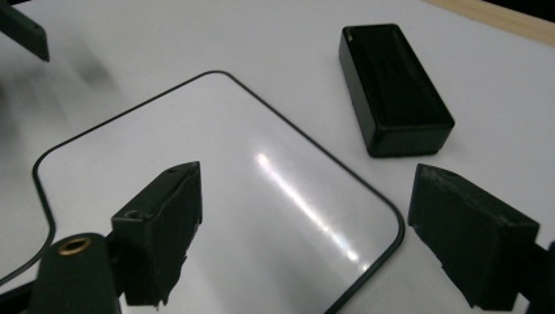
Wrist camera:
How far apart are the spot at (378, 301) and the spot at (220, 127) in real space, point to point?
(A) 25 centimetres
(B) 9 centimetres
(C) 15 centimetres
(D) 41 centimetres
C
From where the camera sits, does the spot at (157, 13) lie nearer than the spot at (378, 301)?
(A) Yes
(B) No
B
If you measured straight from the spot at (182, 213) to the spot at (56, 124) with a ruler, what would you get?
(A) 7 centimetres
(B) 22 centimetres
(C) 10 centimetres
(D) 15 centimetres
B
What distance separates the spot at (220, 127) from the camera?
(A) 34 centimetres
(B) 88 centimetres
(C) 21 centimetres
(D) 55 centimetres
C
